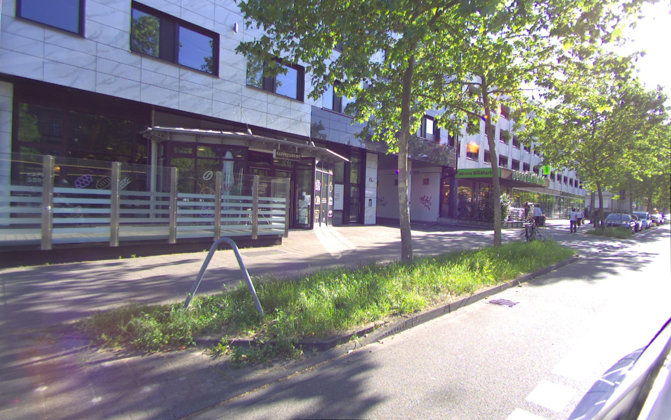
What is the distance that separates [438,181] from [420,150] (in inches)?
204

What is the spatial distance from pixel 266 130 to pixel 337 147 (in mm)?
4690

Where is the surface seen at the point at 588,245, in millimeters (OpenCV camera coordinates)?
(10870, 1594, 14658)

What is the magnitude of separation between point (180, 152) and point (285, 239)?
15.4 feet

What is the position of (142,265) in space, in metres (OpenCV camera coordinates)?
(-3.87, 1.17, 7.12)

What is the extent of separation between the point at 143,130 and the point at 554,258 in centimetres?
1343

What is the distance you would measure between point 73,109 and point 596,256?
698 inches

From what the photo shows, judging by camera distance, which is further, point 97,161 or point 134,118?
point 97,161

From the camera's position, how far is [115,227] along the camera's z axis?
9.38 m

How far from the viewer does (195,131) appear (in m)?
11.8

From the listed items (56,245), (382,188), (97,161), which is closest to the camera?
(56,245)

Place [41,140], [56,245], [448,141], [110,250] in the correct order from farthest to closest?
1. [448,141]
2. [41,140]
3. [110,250]
4. [56,245]

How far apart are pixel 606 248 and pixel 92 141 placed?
19675 millimetres

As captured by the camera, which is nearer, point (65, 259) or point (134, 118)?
point (65, 259)

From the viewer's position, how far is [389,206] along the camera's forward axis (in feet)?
99.3

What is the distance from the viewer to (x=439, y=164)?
26.6 metres

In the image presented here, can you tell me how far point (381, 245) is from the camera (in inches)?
449

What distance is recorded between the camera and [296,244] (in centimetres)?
1087

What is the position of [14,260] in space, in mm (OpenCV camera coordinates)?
(-6111, 1009, 6695)

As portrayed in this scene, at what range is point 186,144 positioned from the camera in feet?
40.0

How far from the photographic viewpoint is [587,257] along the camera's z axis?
11.2m

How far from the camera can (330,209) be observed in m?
17.2

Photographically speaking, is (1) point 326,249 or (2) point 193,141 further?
(2) point 193,141
